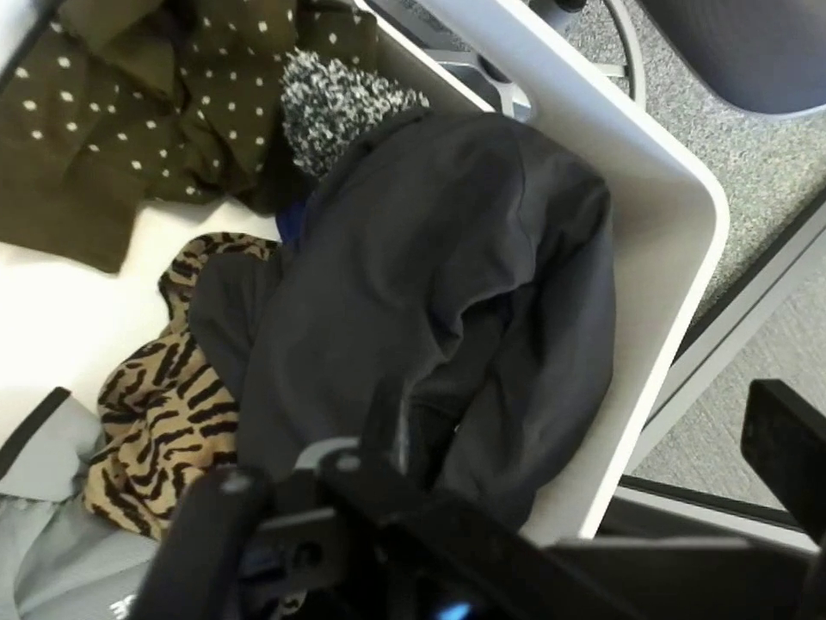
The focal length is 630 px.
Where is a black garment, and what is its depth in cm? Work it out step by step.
Location: (432, 315)
Opposite edges: (210, 259), (613, 343)
Size in pixels = √((613 - 210)² + (343 - 259)²) = 412 px
Actual size ≈ 18.8 cm
Depth = focal length · actual size / size in pixels = 630 · 18.8 / 412 = 28.7 cm
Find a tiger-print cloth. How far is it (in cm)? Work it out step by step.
Location: (168, 407)
Opposite edges: (145, 535), (206, 234)
Size in pixels = √((206 - 145)² + (535 - 234)²) = 307 px
Actual size ≈ 14.8 cm
Depth = focal length · actual size / size in pixels = 630 · 14.8 / 307 = 30.4 cm
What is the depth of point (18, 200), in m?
0.28
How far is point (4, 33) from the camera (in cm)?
24.1
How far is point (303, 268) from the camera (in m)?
0.27
